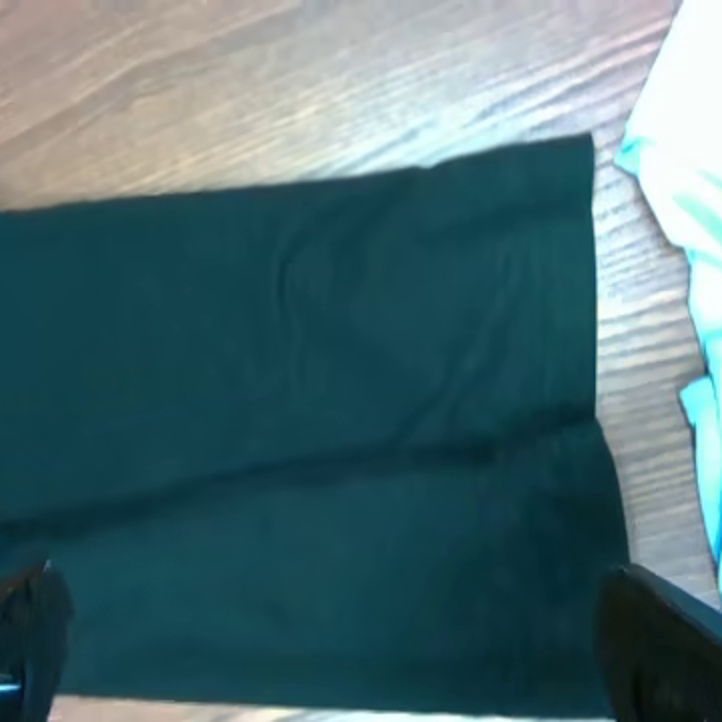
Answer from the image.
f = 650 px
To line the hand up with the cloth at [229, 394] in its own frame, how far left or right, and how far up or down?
The gripper should go 59 mm left and 103 mm down.
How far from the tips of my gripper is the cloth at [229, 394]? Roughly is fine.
It measures 286 mm.
